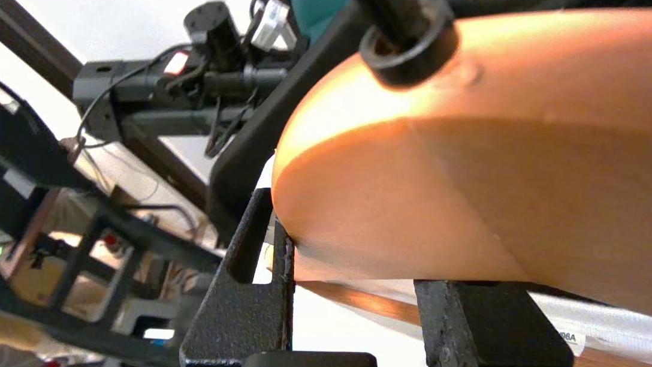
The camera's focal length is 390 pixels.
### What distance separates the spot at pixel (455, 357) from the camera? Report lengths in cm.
I'd say 8.0 cm.

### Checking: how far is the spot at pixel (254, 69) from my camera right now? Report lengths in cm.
It's 44.3 cm away.

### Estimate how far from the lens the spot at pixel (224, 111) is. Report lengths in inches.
18.7 in from the camera.

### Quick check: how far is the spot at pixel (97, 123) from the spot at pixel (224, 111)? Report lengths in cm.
Straight line: 17.9 cm.

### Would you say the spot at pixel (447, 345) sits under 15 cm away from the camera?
Yes.

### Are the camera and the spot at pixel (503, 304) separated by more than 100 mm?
No.

